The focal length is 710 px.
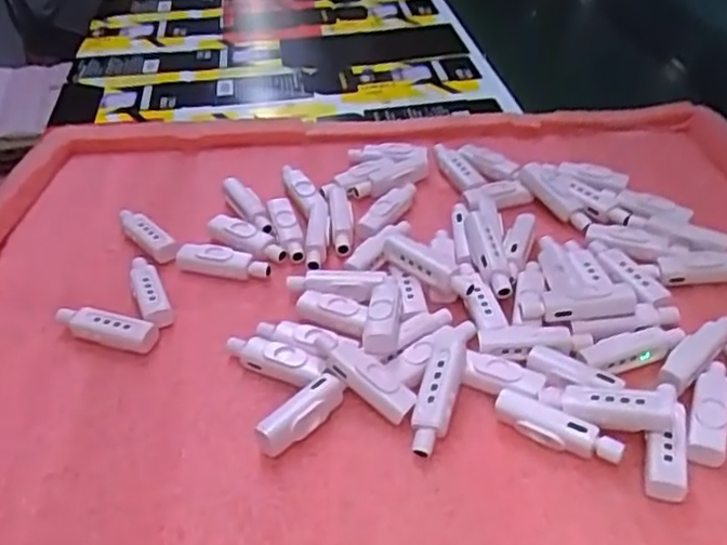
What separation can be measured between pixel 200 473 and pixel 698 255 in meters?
0.291

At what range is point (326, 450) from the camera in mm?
323

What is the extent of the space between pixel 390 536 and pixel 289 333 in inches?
4.66

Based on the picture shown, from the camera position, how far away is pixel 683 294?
394mm

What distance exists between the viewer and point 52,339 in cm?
38.4

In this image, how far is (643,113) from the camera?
0.549 m

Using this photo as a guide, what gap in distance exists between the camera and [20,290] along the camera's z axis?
41.6 centimetres

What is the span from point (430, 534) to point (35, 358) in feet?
0.749

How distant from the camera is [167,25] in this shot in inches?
31.96

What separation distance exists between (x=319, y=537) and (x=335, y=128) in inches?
13.59

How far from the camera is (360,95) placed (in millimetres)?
644

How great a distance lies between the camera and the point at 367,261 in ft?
1.347

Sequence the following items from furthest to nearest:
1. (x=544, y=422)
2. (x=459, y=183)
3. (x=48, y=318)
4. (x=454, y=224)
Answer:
1. (x=459, y=183)
2. (x=454, y=224)
3. (x=48, y=318)
4. (x=544, y=422)

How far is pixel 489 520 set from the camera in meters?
0.292

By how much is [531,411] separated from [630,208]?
0.185m

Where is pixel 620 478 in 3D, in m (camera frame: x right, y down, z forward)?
(0.110, 0.088, 0.305)

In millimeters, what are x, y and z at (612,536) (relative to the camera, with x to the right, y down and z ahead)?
(99, 105, 284)

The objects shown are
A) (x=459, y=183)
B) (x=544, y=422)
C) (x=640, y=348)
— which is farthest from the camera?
(x=459, y=183)

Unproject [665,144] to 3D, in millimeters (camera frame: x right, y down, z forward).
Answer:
(227, -96, 534)

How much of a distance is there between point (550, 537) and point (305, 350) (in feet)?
0.464

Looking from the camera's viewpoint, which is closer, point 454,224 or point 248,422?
point 248,422

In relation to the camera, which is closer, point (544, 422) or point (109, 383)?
point (544, 422)

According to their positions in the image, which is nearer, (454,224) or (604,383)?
(604,383)
